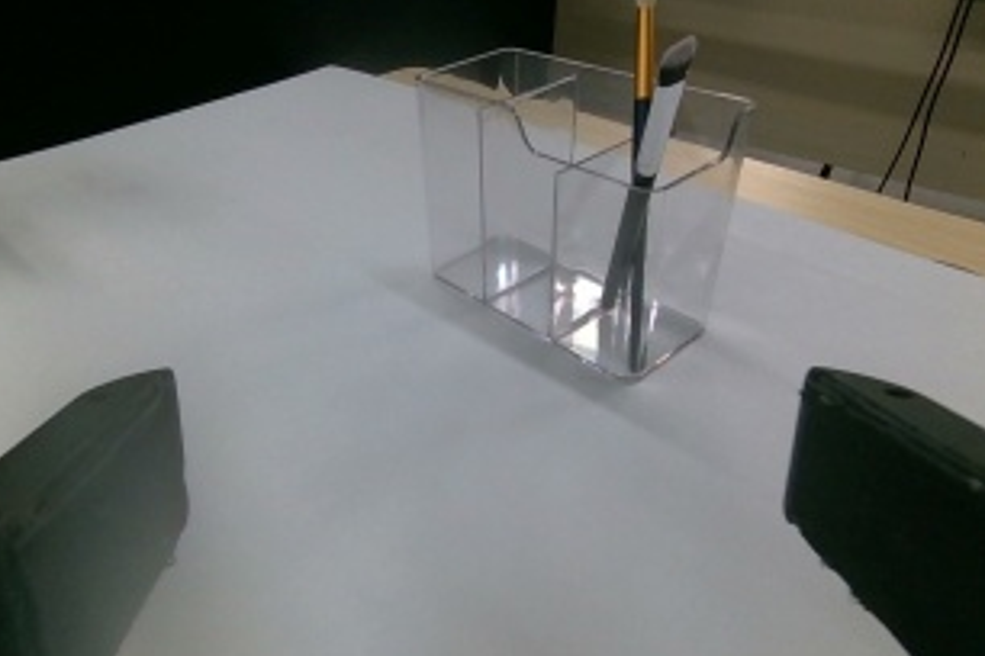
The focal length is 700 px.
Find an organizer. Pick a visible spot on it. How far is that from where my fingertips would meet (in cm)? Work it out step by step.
Where the fingertips would meet: pixel (479, 396), depth: about 11.2 cm
Organizer: pixel (532, 191), depth: about 27.4 cm
Ahead = object depth - fingertip depth = 27.4 - 11.2 = 16.2 cm
Right of the fingertips: about 3.4 cm
Down from the fingertips: about -7.1 cm
Distance = sqrt(ahead^2 + right^2 + down^2) = sqrt(16.2^2 + 3.4^2 + (-7.1)^2) = 18.0 cm
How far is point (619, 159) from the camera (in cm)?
27.6
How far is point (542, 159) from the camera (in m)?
0.262
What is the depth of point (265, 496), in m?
0.252
